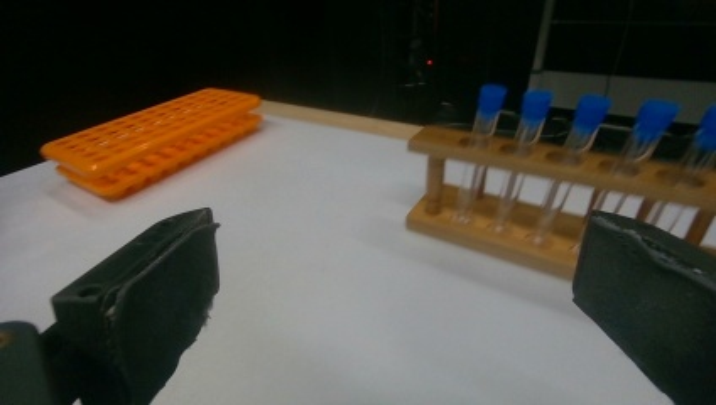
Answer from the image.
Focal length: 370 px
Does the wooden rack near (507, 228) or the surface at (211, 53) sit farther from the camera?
The surface at (211, 53)

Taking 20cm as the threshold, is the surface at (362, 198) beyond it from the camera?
Yes

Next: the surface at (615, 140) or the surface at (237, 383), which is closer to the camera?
The surface at (237, 383)

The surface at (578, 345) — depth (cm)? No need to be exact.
Roughly 22cm

